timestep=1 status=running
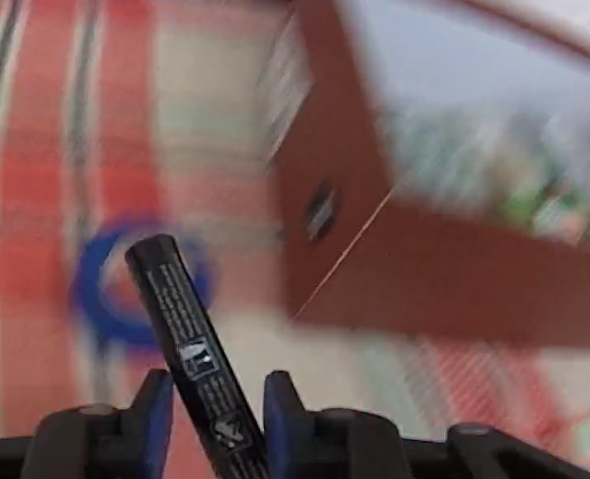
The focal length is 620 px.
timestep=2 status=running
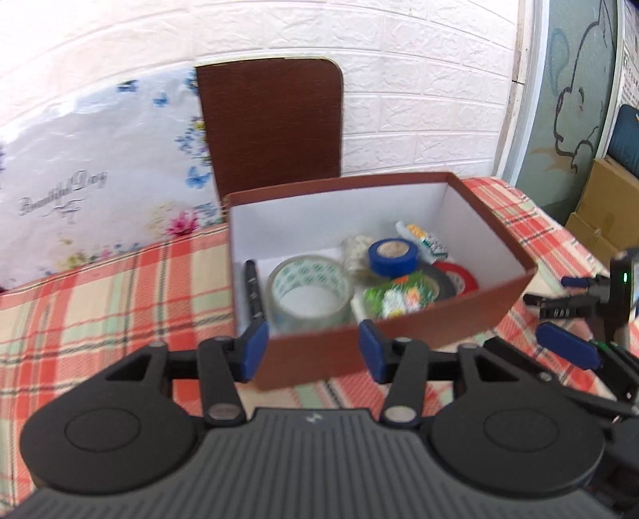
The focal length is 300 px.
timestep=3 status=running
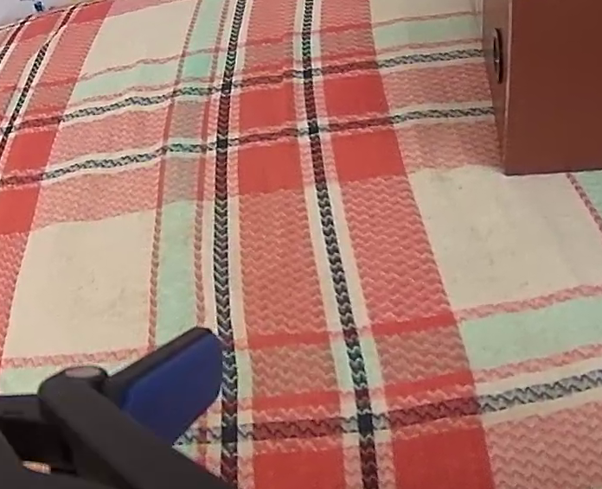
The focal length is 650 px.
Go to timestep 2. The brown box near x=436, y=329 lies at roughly 23.3 centimeters from the camera.
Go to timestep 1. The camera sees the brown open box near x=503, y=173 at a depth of 37.3 centimeters.
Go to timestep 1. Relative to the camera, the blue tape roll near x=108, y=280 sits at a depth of 23.1 centimeters.
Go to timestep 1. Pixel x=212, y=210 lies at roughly 29.7 centimeters from the camera.
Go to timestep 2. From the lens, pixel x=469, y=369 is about 7.5 centimeters away.
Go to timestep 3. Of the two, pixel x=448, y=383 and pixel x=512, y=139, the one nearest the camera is pixel x=448, y=383.
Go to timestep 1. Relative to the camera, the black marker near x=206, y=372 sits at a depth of 13.5 centimeters.
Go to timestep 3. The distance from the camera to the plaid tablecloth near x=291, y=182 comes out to 30.5 centimeters.
